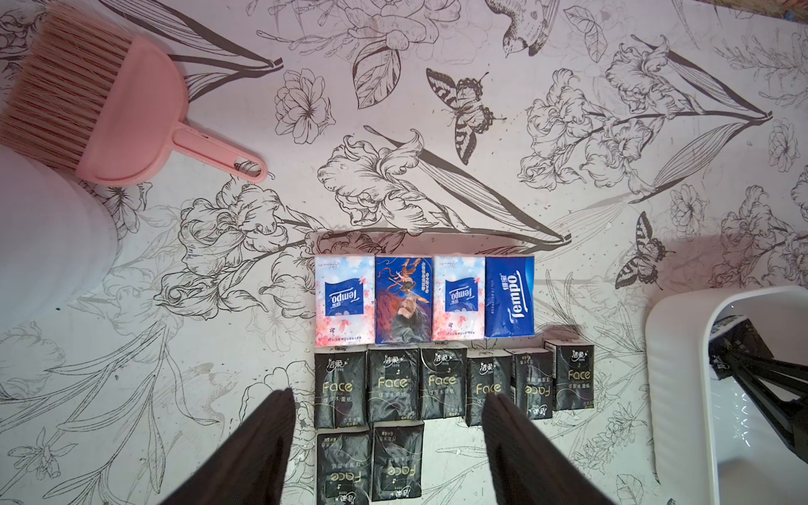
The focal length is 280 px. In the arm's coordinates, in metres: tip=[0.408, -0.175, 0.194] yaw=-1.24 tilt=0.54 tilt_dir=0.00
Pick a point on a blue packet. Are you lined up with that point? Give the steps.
Blue packet: pixel (509, 272)
Where the gripper would land: (357, 317)
Gap right in the image ≈ 0.142 m
Gap up in the image ≈ 0.036 m
Image right, in the arm's axes = (cos(yaw), sin(yaw)) = (cos(-1.24), sin(-1.24)) = (0.325, -0.946)
Image up, in the arm's axes = (-sin(yaw), cos(yaw)) = (0.946, 0.325)
Move = gap right * image right + gap up * image up = 0.142 * (0.325, -0.946) + 0.036 * (0.946, 0.325) = (0.080, -0.123) m
Goal = tip + move = (0.408, -0.175) + (0.080, -0.123) = (0.488, -0.298) m
Distance to move = sqrt(0.080^2 + (-0.123)^2) = 0.147 m
Lined up (within 0.02 m)? 0.147 >= 0.02, so no
